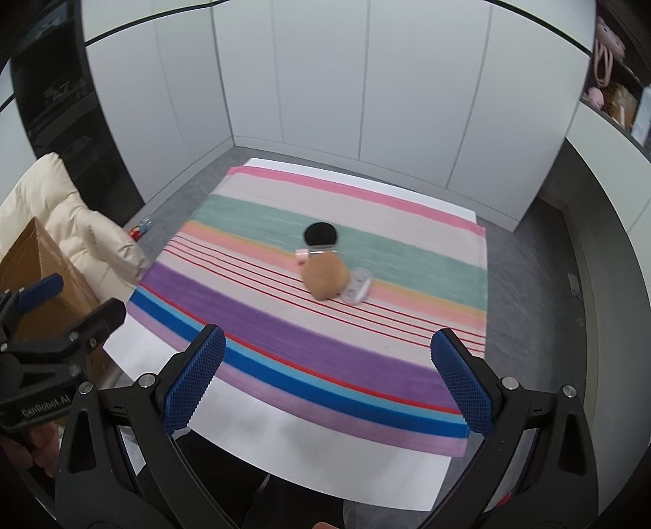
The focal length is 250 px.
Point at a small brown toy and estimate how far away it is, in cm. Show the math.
Position in the image: (324, 274)
Endpoints: (308, 290), (342, 260)
Size in pixels = sqrt((342 - 308)^2 + (290 - 260)^2) = 45 px
Real size ≈ 6.3 cm
Distance = focal length * real size / size in pixels = 250 * 6.3 / 45 = 35.0 cm
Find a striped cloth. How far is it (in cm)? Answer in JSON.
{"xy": [344, 368], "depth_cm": 29.1}
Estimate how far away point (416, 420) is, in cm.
24.5
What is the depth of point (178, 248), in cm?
40.6
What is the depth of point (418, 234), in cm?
42.4
